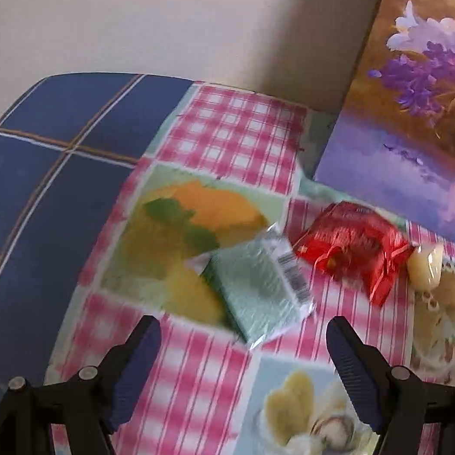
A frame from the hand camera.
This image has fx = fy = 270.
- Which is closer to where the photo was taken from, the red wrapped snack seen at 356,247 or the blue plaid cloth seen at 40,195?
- the red wrapped snack
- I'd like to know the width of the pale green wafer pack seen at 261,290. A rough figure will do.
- 2 in
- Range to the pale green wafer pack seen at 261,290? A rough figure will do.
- 6 in
